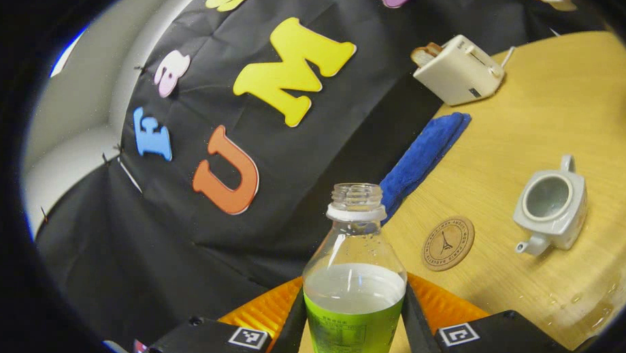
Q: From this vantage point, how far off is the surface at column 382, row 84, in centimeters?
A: 52.7 centimeters
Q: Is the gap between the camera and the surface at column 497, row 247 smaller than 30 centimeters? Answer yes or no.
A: yes
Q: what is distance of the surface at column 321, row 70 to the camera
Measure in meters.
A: 0.545 meters
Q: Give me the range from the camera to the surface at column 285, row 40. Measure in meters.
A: 0.536 meters
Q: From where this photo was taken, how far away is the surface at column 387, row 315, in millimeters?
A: 83 millimeters
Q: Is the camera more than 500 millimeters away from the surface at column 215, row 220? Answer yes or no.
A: yes
